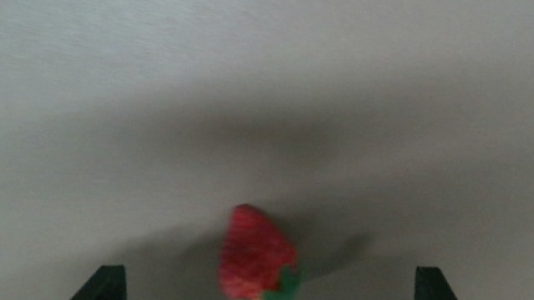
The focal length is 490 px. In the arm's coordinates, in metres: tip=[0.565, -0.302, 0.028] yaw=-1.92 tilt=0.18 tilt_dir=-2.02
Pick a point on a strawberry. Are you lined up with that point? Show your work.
Strawberry: pixel (261, 276)
Going straight down, the gripper lands at: (267, 260)
Offset right in the picture ≈ -0.002 m
Offset up in the picture ≈ -0.005 m
Picture right, in the arm's axes = (cos(yaw), sin(yaw)) = (cos(-1.92), sin(-1.92)) = (-0.342, -0.940)
Picture up, in the arm's axes = (-sin(yaw), cos(yaw)) = (0.940, -0.342)
Move = offset right × picture right + offset up × picture up = -0.002 × (-0.342, -0.940) + (-0.005) × (0.940, -0.342) = (-0.004, 0.004) m
New position = tip + move = (0.565, -0.302) + (-0.004, 0.004) = (0.561, -0.298) m
Distance to move = √((-0.004)² + 0.004²) = 0.006 m
Lined up (within 0.02 m)? 0.006 < 0.02, so yes
